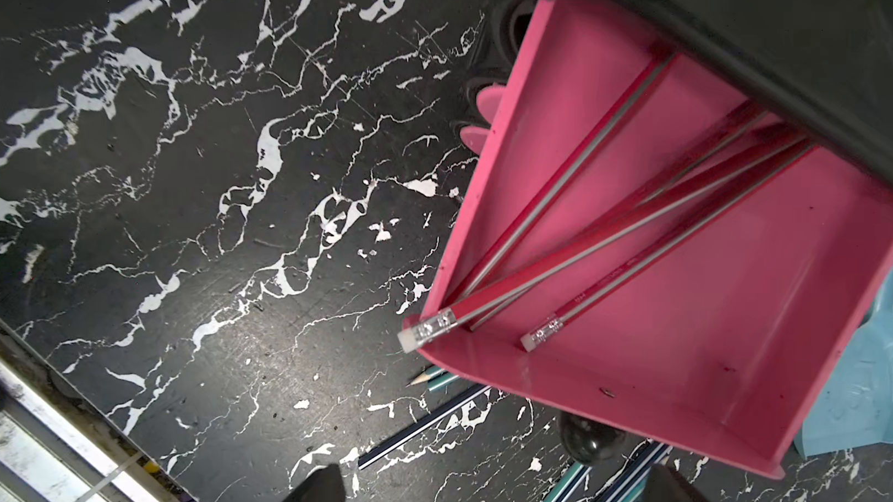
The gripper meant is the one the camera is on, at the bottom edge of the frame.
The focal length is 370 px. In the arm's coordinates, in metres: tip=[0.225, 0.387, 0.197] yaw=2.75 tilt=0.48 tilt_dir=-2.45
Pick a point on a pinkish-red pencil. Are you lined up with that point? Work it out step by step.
Pinkish-red pencil: at (737, 189)
Spot straight below the gripper: (439, 337)
Error right in the image ≈ 0.118 m
Error up in the image ≈ 0.084 m
Image right, in the arm's axes = (cos(yaw), sin(yaw)) = (cos(2.75), sin(2.75)) = (-0.924, 0.382)
Image up, in the arm's axes = (-sin(yaw), cos(yaw)) = (-0.382, -0.924)
Move = error right · image right + error up · image up = 0.118 · (-0.924, 0.382) + 0.084 · (-0.382, -0.924) = (-0.141, -0.033) m
Target = tip + move = (0.225, 0.387) + (-0.141, -0.033) = (0.084, 0.354) m
Distance to move = √((-0.141)² + (-0.033)²) = 0.145 m
Lined up (within 0.02 m)? 0.145 ≥ 0.02, so no
